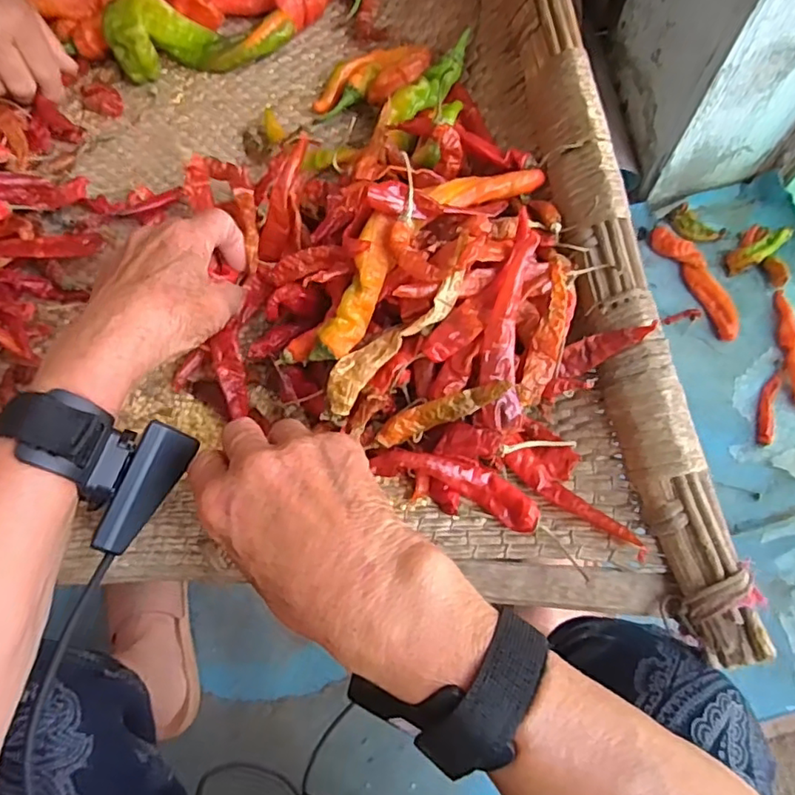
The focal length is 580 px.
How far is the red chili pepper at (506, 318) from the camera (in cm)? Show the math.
Endpoints: (520, 209), (496, 429)
Real size ≈ 12.1 cm
Apparent size = √((520 − 496)² + (429 − 209)²) = 221 px
Depth = focal length × real size / apparent size = 580 × 12.1 / 221 = 31.8 cm
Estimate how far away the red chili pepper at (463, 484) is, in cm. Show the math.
Endpoints: (378, 451), (540, 517)
Real size ≈ 10.1 cm
Apparent size = √((540 − 378)² + (517 − 451)²) = 175 px
Depth = focal length × real size / apparent size = 580 × 10.1 / 175 = 33.5 cm
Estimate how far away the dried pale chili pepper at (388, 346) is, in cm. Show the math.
Endpoints: (327, 407), (464, 270)
Real size ≈ 10.9 cm
Apparent size = √((464 − 327)² + (407 − 270)²) = 194 px
Depth = focal length × real size / apparent size = 580 × 10.9 / 194 = 32.6 cm
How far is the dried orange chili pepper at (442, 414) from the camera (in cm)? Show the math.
Endpoints: (375, 439), (506, 382)
Real size ≈ 8.1 cm
Apparent size = √((506 − 375)² + (439 − 382)²) = 143 px
Depth = focal length × real size / apparent size = 580 × 8.1 / 143 = 32.9 cm
